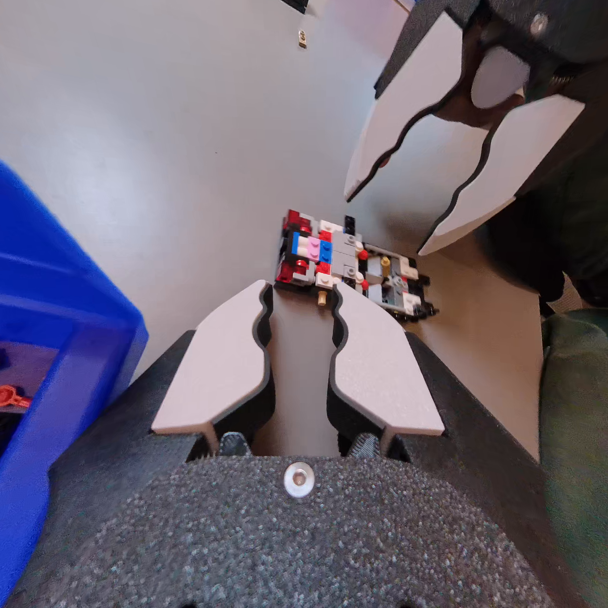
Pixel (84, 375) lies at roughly 0.072 m from the camera.
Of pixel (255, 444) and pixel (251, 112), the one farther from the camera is pixel (251, 112).
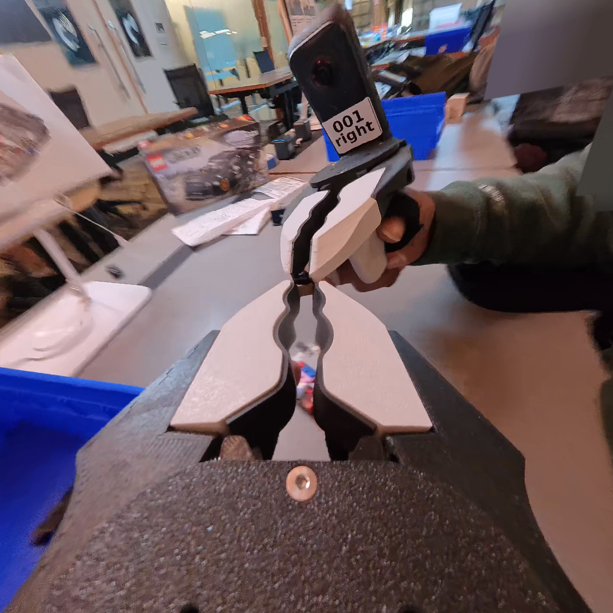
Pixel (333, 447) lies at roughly 0.219 m from the camera.
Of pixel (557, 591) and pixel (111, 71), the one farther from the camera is pixel (111, 71).
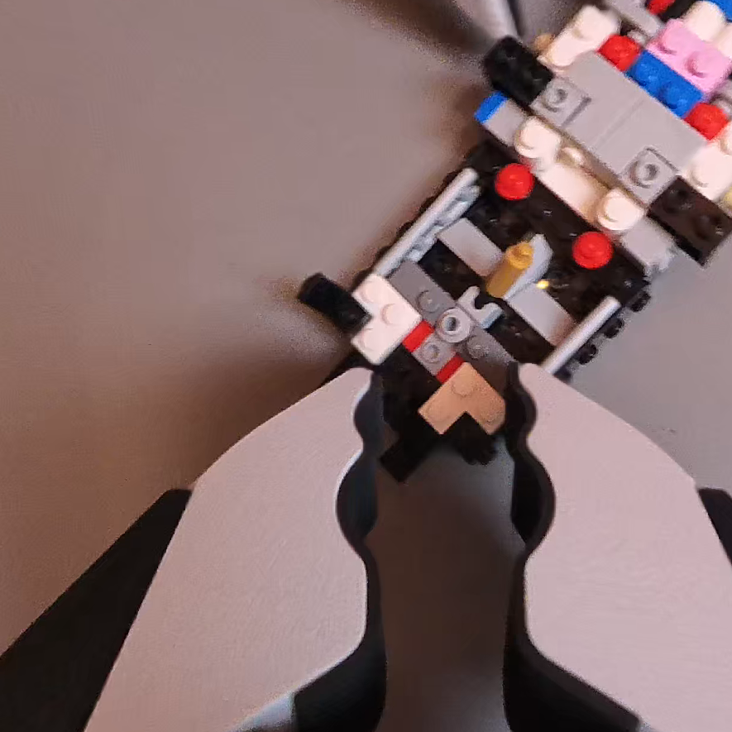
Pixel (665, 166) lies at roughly 0.130 m from the camera.
